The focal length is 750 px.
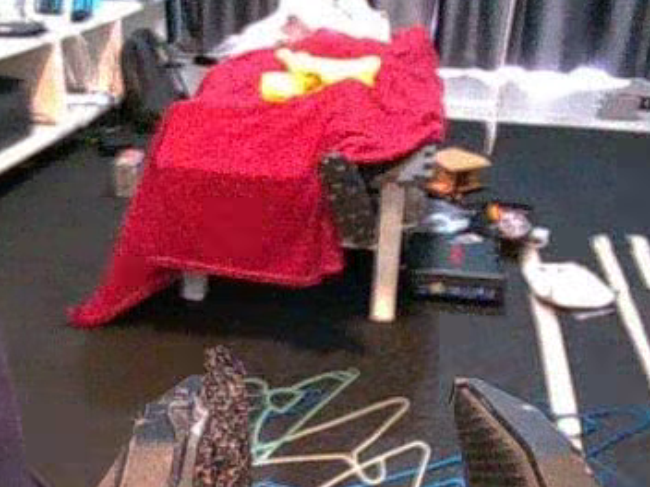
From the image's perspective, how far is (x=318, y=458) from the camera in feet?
3.988

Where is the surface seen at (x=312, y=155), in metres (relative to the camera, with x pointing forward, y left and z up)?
(1.375, 0.023, 0.154)

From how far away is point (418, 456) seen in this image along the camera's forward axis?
123.5 centimetres

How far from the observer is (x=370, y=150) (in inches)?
52.74

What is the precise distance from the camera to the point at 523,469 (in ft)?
0.287

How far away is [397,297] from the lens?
1.712 metres

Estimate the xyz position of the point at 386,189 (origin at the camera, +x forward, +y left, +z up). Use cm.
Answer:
(147.8, -11.6, 10.1)

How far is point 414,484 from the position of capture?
1174mm

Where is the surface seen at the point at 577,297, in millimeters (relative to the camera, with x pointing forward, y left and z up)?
(1727, -557, -125)

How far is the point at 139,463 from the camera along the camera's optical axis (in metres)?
0.083

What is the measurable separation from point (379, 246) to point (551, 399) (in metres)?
0.438

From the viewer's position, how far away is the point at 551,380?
57.19 inches

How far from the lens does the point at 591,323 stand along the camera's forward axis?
165.7 cm
